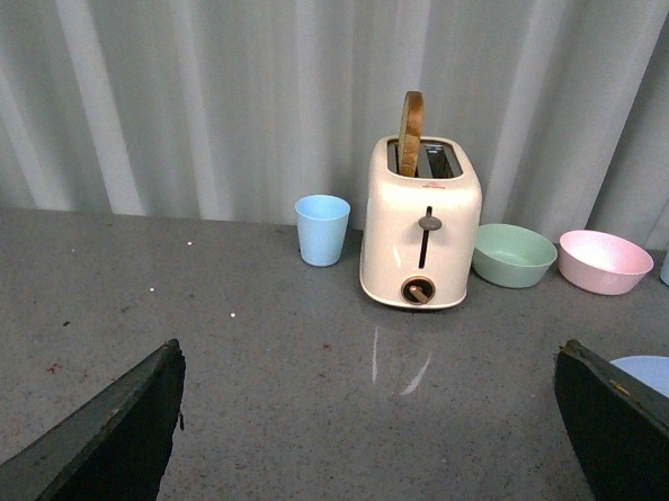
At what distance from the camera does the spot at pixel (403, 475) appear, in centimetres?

about 36.7 centimetres

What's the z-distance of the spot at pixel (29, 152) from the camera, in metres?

about 0.712 metres

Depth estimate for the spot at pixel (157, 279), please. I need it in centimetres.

about 60.4 centimetres

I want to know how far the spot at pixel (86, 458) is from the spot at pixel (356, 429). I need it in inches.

about 14.6 inches

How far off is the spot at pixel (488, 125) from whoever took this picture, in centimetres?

about 66.0 centimetres

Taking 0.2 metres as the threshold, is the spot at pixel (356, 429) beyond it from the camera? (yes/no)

yes

